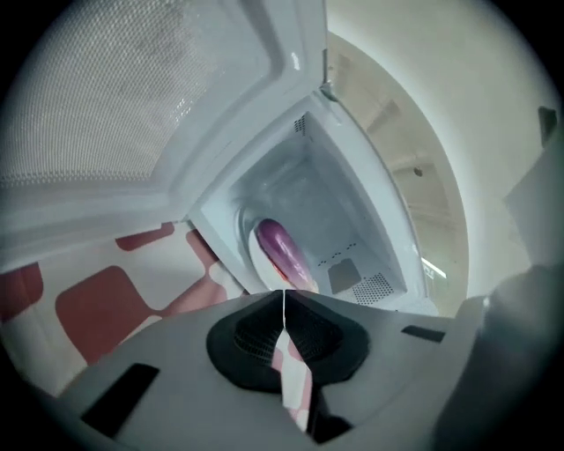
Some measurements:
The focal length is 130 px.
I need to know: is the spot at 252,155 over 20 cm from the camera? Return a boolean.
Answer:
false
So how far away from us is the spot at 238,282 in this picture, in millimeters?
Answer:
208 mm
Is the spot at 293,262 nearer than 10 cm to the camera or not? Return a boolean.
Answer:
false
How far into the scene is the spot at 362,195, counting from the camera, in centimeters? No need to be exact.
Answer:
14 cm
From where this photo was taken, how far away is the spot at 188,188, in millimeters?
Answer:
126 mm
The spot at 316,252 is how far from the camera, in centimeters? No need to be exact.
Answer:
41 cm
